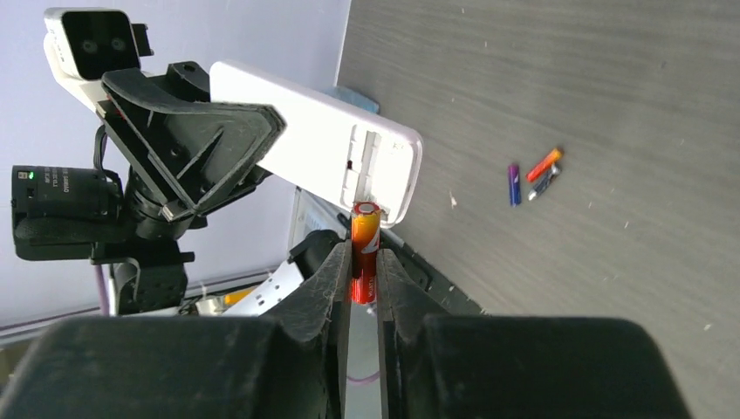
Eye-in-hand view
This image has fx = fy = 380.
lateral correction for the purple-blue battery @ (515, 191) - right
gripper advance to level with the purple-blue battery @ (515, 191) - 194mm
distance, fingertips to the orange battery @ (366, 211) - 23mm
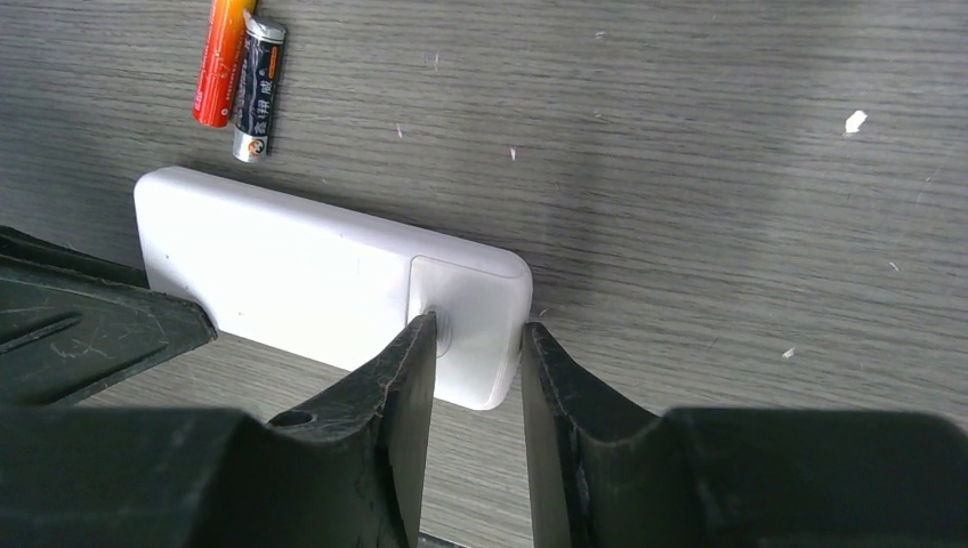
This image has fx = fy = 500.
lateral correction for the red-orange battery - left
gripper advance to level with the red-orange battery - 58mm
